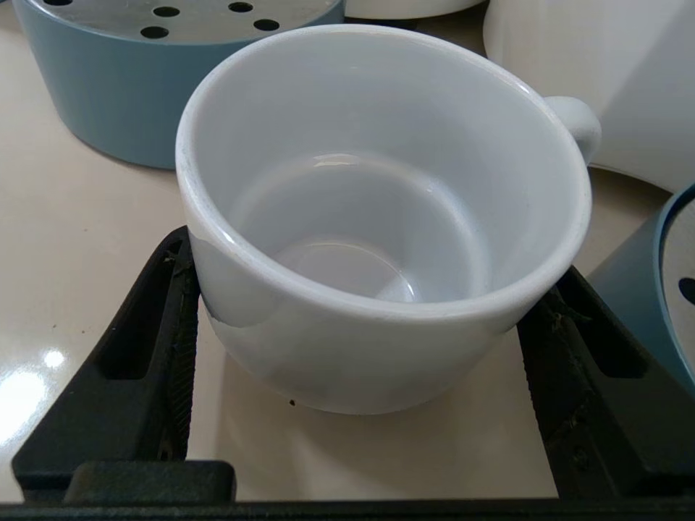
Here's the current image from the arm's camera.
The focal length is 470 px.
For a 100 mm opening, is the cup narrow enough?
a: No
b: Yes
b
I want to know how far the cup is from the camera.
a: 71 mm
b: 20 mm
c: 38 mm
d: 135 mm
d
